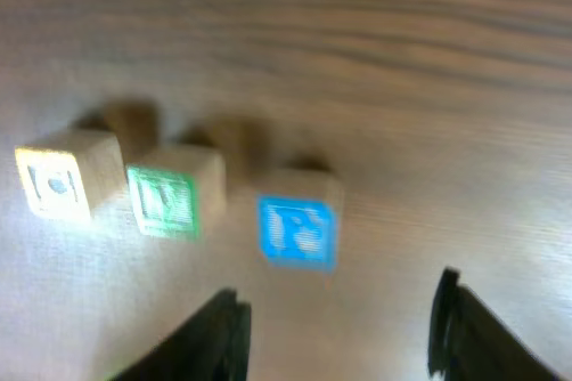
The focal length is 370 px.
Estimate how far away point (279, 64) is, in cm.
15.8
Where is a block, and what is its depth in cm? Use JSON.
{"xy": [70, 162], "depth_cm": 15.7}
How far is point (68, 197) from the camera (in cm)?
16.5
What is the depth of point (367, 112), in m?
0.16
